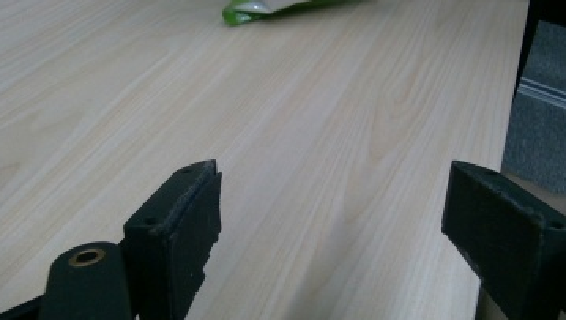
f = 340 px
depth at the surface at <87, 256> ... 3 inches
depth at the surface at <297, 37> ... 10 inches
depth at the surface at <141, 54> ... 10 inches
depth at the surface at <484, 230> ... 3 inches
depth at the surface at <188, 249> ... 3 inches
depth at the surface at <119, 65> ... 9 inches
